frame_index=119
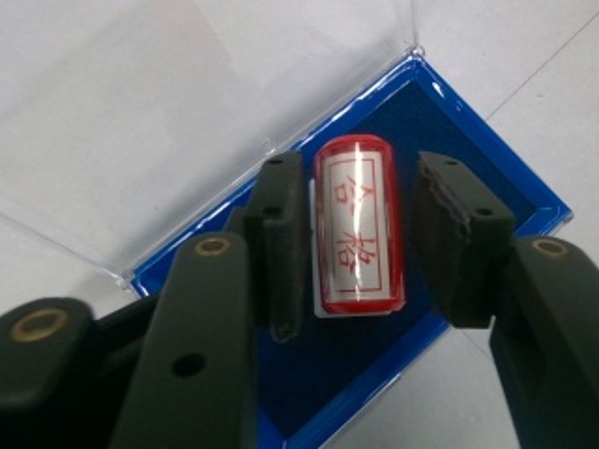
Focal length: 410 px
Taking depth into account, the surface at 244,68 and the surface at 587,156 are 14.5 cm apart.
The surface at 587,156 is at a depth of 15.5 cm.
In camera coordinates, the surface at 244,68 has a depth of 17.0 cm.
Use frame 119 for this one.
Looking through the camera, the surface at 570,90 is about 16.1 cm away.
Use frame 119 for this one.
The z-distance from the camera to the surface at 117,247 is 15.9 cm.
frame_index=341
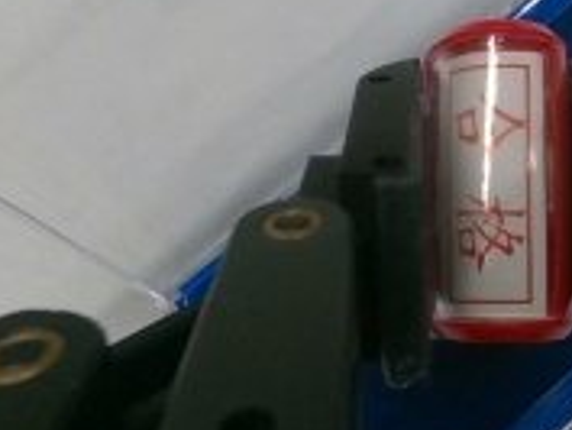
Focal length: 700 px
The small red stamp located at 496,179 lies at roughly 9.9 cm from the camera.
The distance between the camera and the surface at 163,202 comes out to 20.2 cm.
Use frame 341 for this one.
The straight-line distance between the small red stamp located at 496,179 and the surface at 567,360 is 7.2 cm.
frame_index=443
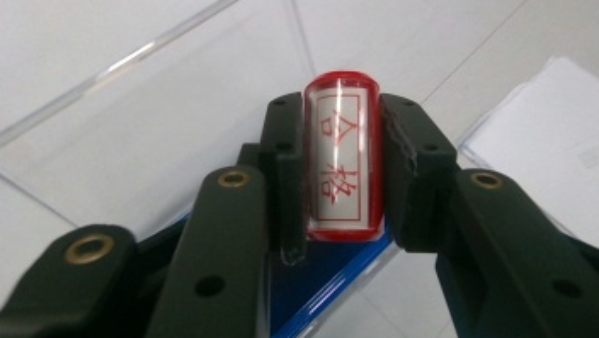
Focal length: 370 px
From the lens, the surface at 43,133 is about 23.1 cm away.
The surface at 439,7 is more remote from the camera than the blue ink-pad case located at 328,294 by 8.5 cm.
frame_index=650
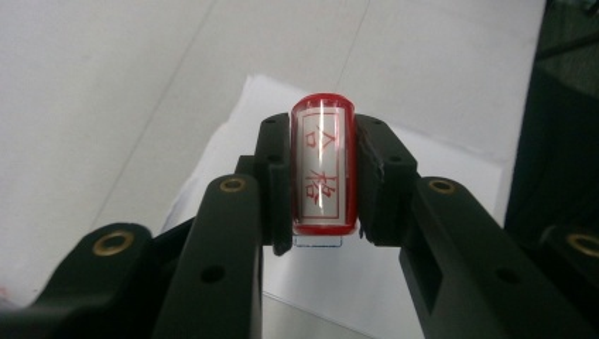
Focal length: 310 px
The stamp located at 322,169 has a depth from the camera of 10.3 cm.
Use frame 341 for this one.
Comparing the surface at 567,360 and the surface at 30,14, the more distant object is the surface at 30,14.
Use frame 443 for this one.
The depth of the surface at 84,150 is 22.7 cm.
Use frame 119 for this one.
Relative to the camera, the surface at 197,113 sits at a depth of 16.7 cm.
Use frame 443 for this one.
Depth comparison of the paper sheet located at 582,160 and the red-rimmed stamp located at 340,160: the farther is the paper sheet.
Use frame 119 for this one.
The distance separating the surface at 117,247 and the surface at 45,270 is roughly 2.7 cm.
